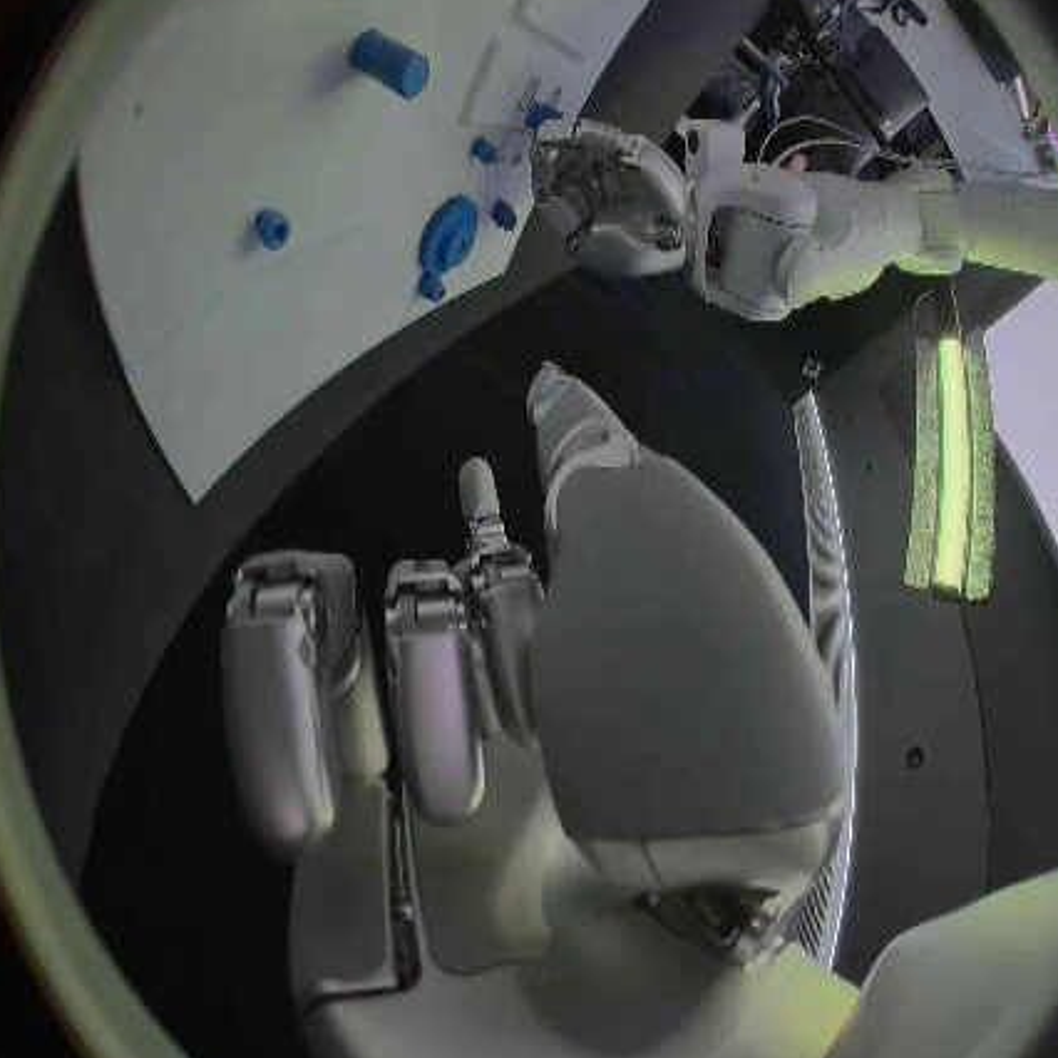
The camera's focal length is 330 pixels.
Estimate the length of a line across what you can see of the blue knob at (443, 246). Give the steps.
Actual size ~ 7.4 cm
Opposite edges: (422, 290), (468, 199)
Apparent size = sqrt((468 - 422)**2 + (290 - 199)**2) = 102 px
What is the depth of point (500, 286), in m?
0.42
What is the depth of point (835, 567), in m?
1.38
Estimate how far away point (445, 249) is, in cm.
22.4
